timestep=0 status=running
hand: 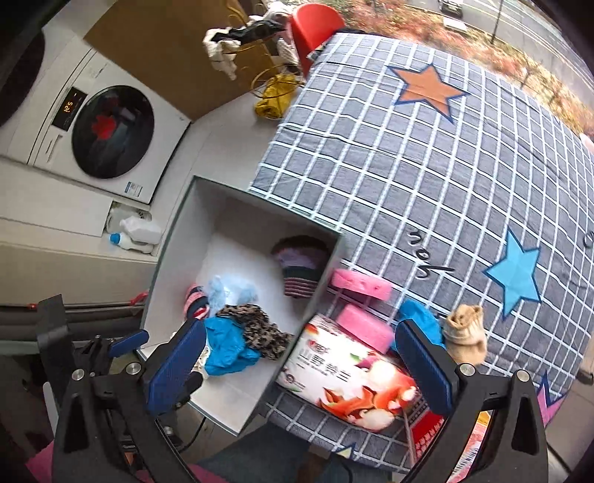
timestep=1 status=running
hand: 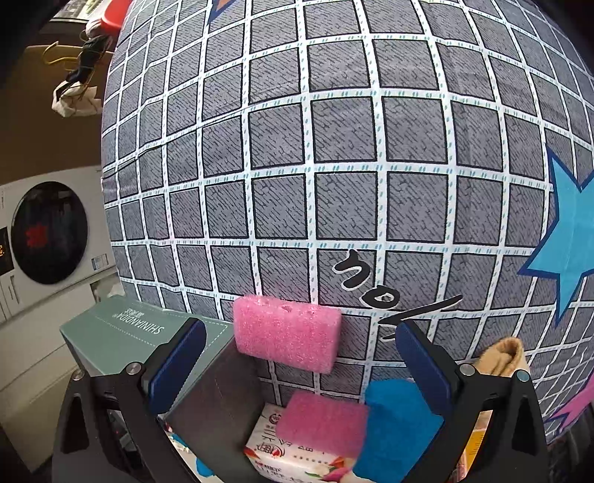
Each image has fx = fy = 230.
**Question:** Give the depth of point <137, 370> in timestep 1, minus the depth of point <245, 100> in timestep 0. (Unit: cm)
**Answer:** -101.3

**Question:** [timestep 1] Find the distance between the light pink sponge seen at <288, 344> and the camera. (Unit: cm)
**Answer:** 13.7

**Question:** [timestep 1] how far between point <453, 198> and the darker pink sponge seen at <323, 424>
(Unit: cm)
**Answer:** 17.8

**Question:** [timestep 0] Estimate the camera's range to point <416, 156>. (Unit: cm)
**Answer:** 28.6

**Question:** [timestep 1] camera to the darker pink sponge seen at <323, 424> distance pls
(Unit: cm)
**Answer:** 14.1

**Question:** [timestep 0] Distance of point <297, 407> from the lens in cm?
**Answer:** 29.7

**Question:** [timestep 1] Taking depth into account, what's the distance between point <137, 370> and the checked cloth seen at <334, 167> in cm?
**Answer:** 13.0

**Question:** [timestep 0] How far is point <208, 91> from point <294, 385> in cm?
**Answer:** 137.9

